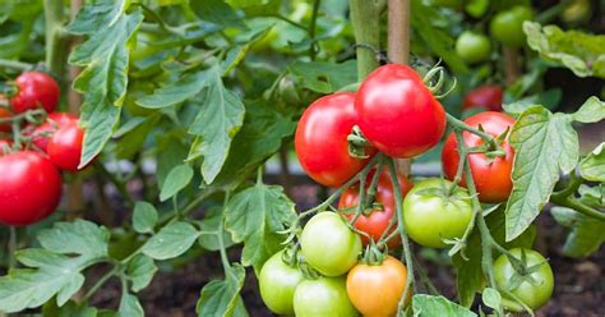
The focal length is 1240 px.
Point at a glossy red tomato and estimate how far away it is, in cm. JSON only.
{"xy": [328, 139], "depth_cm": 84.1}
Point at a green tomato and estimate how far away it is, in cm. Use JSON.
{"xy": [435, 212], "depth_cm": 80.7}
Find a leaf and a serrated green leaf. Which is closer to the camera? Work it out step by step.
Leaf: pixel (537, 164), depth ~ 81.4 cm
Serrated green leaf: pixel (102, 69), depth ~ 95.1 cm
Compare the depths: 81.4 < 95.1
Closer to the camera: leaf
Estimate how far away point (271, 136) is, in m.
1.025
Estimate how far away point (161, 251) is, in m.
0.980
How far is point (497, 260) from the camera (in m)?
0.833
